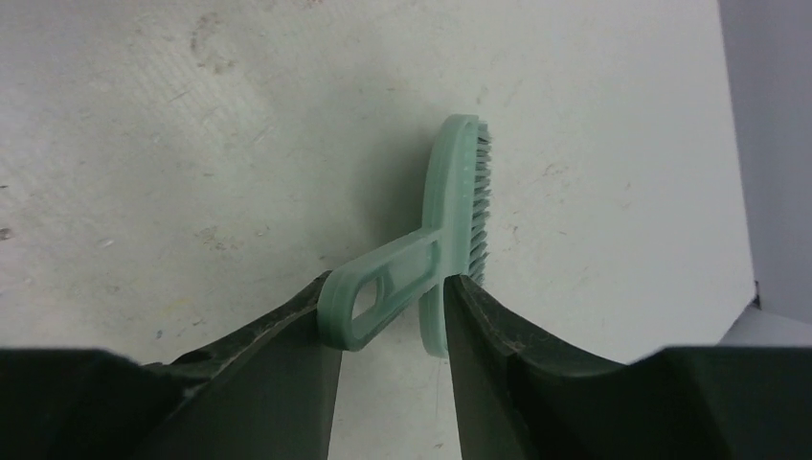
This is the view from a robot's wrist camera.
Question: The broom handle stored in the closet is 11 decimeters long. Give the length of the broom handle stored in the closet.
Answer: 11 decimeters

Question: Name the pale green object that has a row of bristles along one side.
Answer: A brush with a handle

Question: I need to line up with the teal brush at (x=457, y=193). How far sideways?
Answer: 1.1 inches to the right.

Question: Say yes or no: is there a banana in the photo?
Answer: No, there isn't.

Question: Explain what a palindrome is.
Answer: A palindrome is a word or phrase that reads the same forwards and backwards.

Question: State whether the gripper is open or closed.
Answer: The gripper is open.

